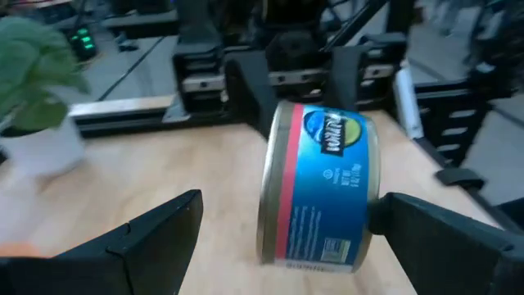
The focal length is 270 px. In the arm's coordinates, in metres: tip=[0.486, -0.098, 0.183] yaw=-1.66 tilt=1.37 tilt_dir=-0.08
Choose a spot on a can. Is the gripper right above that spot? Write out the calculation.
Can: pixel (321, 180)
Where the gripper would land: (288, 196)
Offset right in the image ≈ 0.011 m
Offset up in the image ≈ -0.005 m, ignoring height (the point only appears above the landing spot because of the viewpoint)
Image right, in the arm's axes = (cos(yaw), sin(yaw)) = (cos(-1.66), sin(-1.66)) = (-0.089, -0.996)
Image up, in the arm's axes = (-sin(yaw), cos(yaw)) = (0.996, -0.089)
Move = offset right × image right + offset up × image up = 0.011 × (-0.089, -0.996) + (-0.005) × (0.996, -0.089) = (-0.006, -0.011) m
Target = tip + move = (0.486, -0.098) + (-0.006, -0.011) = (0.480, -0.109) m
Distance to move = √((-0.006)² + (-0.011)²) = 0.013 m
Lined up (within 0.02 m)? 0.013 < 0.02, so yes
